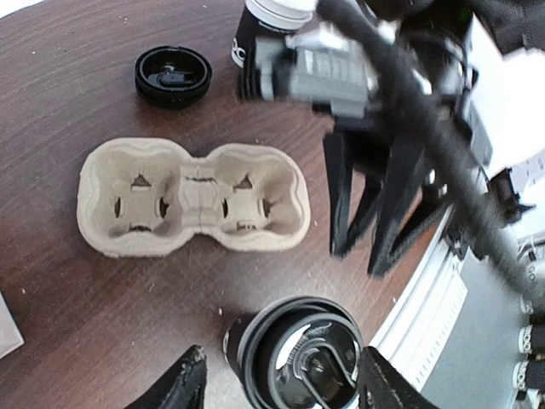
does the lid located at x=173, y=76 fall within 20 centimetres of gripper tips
no
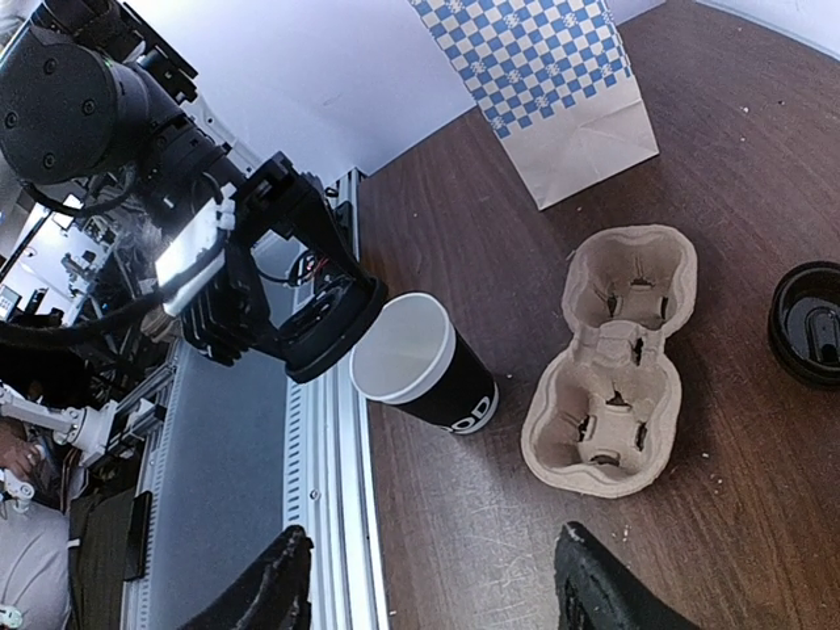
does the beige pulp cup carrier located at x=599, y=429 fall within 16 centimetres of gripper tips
no
